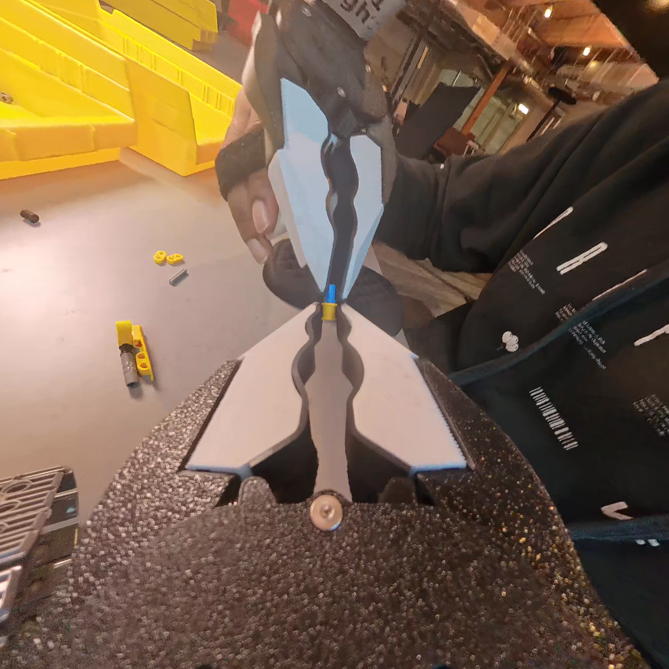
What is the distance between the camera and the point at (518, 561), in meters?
0.046 meters.
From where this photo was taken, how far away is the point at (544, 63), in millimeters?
4749 millimeters.
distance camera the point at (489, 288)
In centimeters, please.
29.7 centimeters.
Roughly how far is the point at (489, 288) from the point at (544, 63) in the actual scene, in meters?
7.199 meters.
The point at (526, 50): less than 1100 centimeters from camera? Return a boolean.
True
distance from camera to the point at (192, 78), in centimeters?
46.5 centimeters.
